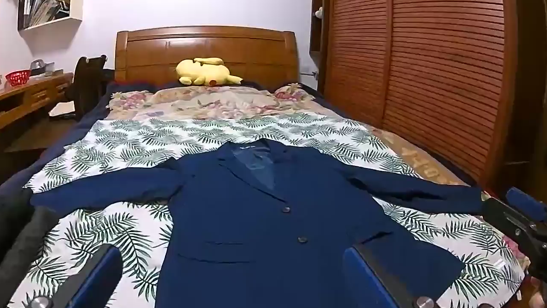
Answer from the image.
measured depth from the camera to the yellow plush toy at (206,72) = 1729 mm.
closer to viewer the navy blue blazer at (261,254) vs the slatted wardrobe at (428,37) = The navy blue blazer.
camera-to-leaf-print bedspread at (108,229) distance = 457 mm.
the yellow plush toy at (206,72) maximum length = 386 mm.
